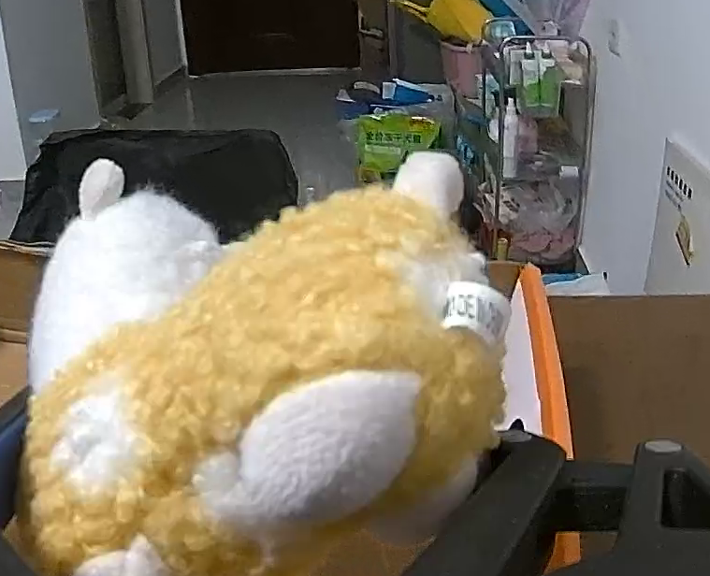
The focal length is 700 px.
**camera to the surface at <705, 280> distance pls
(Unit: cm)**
105.8

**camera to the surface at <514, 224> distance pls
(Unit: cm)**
195.3

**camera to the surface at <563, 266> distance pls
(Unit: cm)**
195.6

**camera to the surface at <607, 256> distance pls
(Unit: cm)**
168.5

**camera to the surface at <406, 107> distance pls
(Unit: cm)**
263.0

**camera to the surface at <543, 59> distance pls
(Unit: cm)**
163.3

